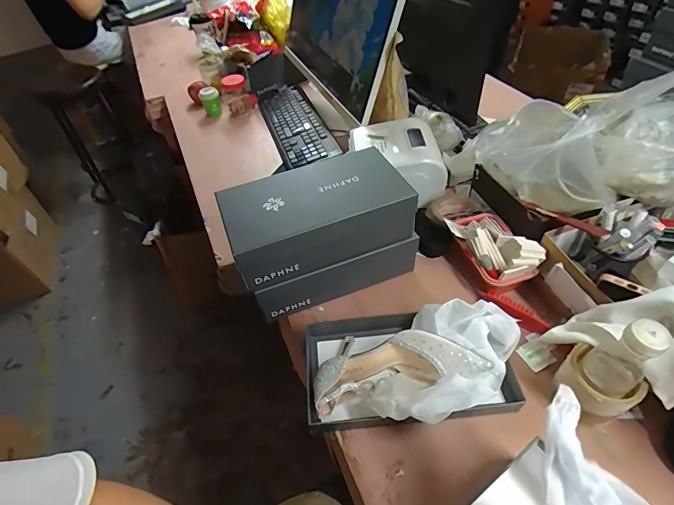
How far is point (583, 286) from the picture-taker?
22.51 inches

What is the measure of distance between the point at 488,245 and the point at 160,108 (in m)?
1.142

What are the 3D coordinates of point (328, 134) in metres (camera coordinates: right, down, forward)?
(-0.023, -0.325, 1.042)

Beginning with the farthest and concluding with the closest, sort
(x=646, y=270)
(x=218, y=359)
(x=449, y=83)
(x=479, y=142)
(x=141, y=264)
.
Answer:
(x=141, y=264), (x=218, y=359), (x=449, y=83), (x=479, y=142), (x=646, y=270)

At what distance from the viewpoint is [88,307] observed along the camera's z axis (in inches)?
60.70

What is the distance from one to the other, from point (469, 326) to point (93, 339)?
144.6 centimetres

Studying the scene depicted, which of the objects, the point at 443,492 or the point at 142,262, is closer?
the point at 443,492

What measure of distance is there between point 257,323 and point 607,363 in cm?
120.7

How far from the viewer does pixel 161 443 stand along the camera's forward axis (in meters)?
1.204

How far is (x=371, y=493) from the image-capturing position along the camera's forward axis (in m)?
0.491

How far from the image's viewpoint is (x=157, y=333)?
146.8 cm

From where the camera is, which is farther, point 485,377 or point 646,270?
point 646,270

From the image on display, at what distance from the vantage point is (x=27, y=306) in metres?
1.495

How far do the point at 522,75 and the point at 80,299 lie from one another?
7.167ft

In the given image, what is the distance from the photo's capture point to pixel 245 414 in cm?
124.9

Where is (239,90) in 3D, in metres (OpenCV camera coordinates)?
(-0.289, -0.482, 1.132)

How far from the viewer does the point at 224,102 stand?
114.1 cm

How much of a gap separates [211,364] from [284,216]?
105.0cm

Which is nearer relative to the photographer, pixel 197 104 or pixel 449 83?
pixel 449 83

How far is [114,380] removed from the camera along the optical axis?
1375mm

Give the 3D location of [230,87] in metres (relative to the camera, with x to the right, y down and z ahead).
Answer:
(-0.312, -0.483, 1.113)

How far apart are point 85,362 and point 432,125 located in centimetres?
143.6

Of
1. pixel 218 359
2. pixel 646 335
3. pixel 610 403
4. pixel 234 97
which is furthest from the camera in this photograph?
pixel 218 359
